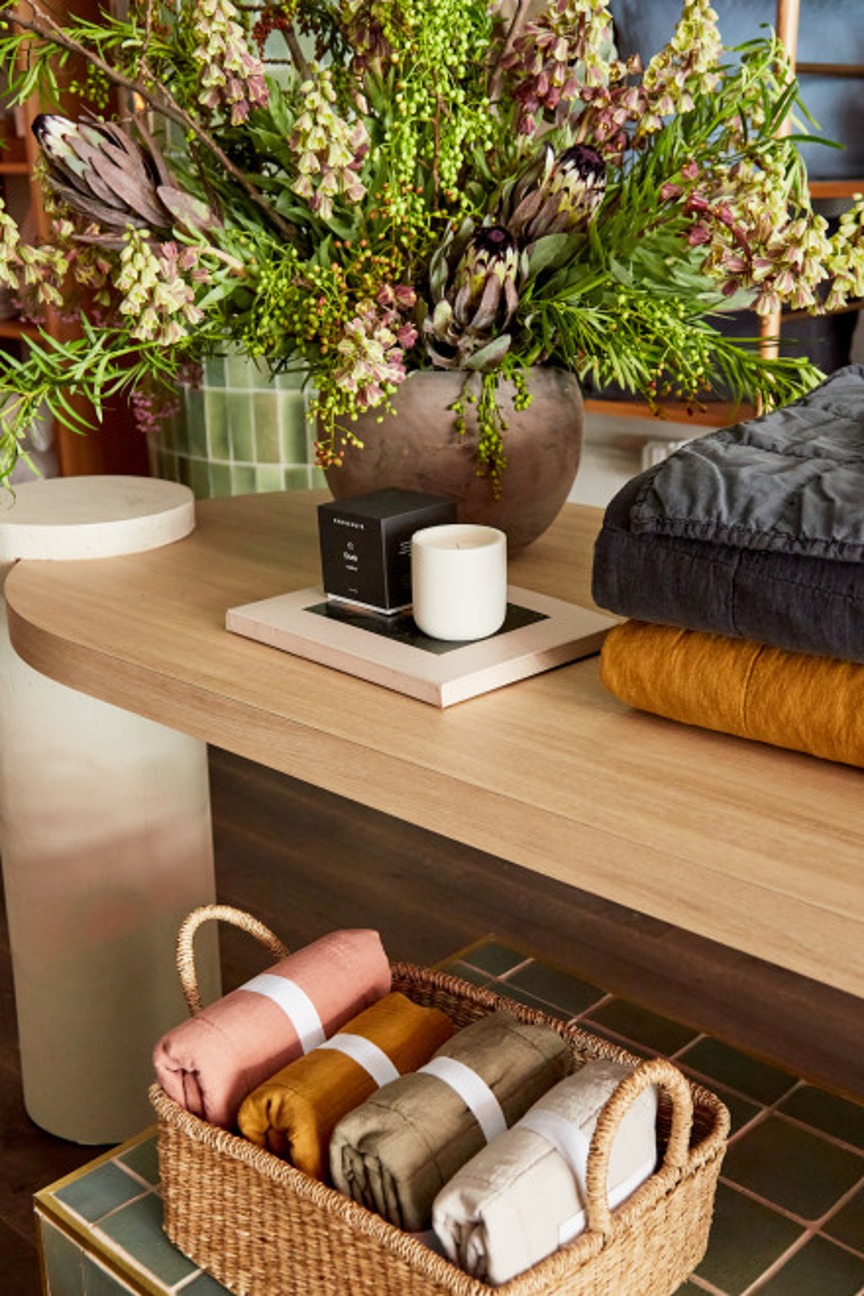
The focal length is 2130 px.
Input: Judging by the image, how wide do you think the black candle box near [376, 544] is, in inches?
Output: 3.8 in
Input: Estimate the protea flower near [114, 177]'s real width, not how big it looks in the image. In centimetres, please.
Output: 8.2 cm
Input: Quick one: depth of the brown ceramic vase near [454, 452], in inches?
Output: 79.5 in
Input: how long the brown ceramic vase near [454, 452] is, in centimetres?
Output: 24.1 cm
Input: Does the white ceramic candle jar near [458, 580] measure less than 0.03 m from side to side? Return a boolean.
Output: False
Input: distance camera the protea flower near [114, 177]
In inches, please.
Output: 75.5 in
